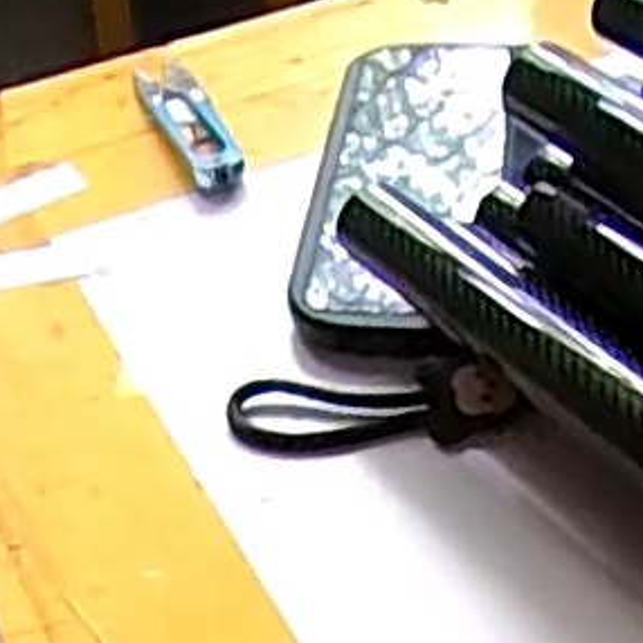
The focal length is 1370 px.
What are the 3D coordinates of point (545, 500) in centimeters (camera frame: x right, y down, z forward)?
(5.7, 4.5, 34.2)

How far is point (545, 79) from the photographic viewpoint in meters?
0.362

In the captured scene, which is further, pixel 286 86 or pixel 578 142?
pixel 286 86

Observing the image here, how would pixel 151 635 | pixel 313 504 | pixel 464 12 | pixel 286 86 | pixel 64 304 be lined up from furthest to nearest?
pixel 464 12
pixel 286 86
pixel 64 304
pixel 313 504
pixel 151 635

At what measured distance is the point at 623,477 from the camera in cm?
33.3

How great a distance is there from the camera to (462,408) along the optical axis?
36.6 cm

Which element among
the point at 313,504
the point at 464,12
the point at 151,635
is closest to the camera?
the point at 151,635

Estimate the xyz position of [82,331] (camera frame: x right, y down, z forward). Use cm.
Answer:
(-7.2, 0.3, 41.4)

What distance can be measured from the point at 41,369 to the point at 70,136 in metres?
0.155

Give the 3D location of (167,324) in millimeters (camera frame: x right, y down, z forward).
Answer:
(-51, 1, 456)

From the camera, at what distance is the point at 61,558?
0.346m

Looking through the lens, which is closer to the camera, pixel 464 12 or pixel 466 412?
pixel 466 412

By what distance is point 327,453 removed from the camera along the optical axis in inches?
14.43

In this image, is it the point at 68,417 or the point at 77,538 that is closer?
the point at 77,538

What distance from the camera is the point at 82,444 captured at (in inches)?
14.78

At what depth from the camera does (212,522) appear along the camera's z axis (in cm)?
34.5

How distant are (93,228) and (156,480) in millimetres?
126

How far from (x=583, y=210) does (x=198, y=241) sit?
0.497 ft

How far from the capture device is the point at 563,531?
1.101 feet

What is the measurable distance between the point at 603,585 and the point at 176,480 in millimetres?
112

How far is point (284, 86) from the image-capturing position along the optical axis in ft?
1.729

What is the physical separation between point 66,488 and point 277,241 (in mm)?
144

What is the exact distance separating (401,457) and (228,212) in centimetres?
14.0
